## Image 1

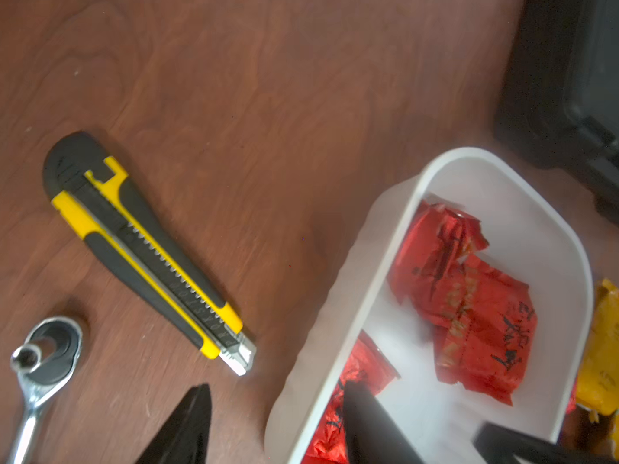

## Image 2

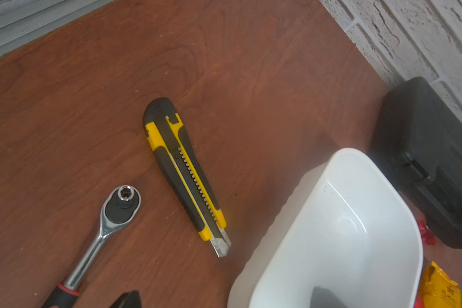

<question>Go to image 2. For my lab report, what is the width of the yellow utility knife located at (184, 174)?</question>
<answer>Roughly 1.4 in.</answer>
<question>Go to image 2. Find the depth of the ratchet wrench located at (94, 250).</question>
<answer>Estimated at 7.5 in.</answer>
